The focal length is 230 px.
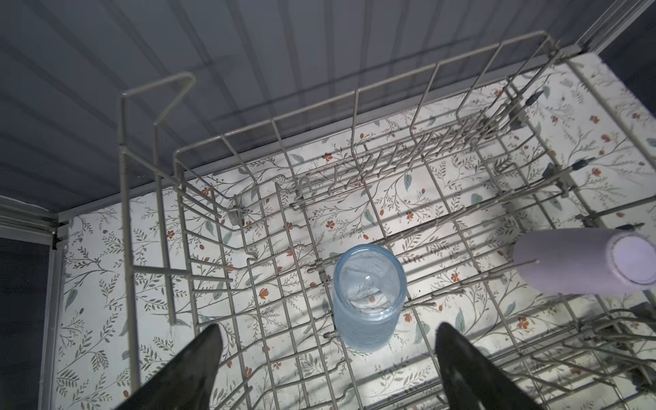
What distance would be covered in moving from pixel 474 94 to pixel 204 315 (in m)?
0.634

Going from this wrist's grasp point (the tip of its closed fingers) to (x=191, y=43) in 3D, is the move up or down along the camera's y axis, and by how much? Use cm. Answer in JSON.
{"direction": "up", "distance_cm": 23.4}

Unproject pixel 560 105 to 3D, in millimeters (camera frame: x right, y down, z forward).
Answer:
(459, -183, 452)

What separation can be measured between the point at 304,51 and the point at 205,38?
0.424 feet

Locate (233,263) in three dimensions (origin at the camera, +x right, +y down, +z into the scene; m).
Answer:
(-0.159, 0.094, 0.389)

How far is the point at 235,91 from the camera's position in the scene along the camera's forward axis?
355mm

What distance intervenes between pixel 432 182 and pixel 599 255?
221 mm

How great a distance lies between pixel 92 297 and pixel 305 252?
364 millimetres

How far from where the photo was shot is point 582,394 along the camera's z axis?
308mm

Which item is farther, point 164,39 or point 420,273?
point 420,273

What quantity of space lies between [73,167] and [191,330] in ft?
1.057

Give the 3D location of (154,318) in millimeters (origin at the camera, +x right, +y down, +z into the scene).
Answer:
(-279, 172, 370)

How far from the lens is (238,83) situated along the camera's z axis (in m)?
0.346

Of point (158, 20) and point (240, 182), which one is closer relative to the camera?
point (158, 20)

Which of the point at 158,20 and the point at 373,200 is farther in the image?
the point at 373,200

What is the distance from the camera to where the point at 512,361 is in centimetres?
32.3

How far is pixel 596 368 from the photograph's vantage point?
12.43 inches

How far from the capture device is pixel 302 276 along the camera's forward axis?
376 mm

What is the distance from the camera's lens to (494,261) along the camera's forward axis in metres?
0.368

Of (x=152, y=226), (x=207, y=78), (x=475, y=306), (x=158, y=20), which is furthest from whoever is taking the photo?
(x=152, y=226)

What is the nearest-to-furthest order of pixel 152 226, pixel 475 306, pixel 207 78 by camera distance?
pixel 207 78, pixel 475 306, pixel 152 226

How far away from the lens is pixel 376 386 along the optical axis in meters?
0.323

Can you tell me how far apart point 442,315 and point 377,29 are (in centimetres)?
41.2

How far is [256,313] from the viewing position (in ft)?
1.192

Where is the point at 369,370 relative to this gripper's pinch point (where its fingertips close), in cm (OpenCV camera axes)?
(6.0, 17.2, 23.5)

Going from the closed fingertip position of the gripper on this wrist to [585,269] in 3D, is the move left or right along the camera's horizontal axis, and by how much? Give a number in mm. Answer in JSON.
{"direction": "right", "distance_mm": 270}

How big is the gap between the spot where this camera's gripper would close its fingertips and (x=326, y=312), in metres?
0.283
